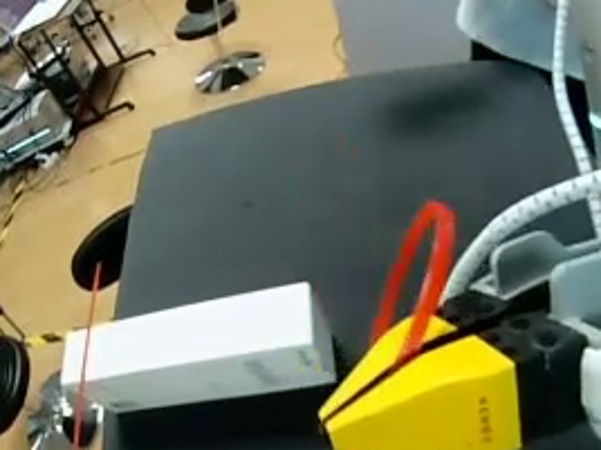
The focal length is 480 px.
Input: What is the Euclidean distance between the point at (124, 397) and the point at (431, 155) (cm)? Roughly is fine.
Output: ~50 cm.
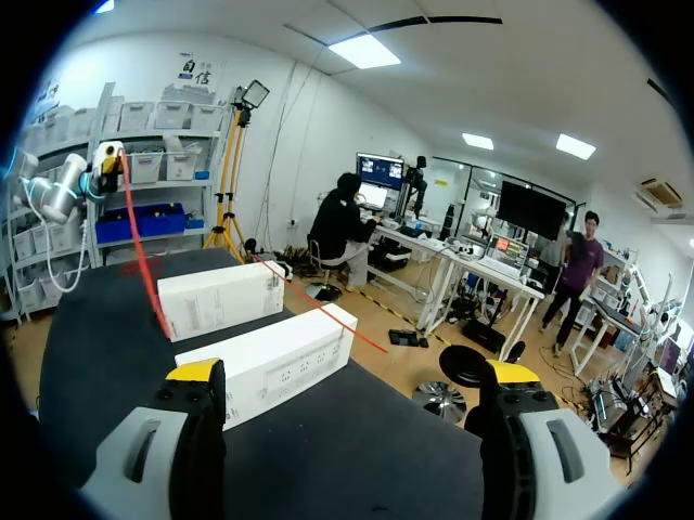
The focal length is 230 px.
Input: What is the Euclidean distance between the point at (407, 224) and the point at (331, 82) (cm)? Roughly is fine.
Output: ~243 cm.
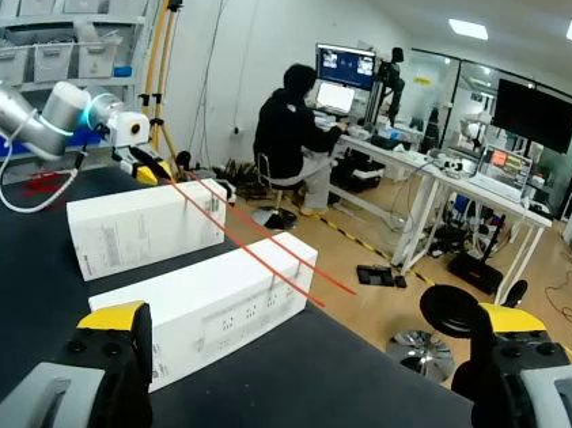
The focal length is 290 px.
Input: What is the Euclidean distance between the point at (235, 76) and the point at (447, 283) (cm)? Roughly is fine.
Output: ~270 cm.
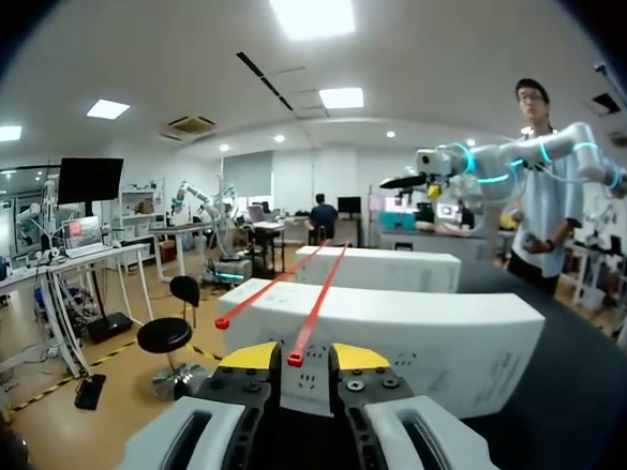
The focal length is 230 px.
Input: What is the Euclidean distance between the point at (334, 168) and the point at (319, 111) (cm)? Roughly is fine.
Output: ~176 cm.
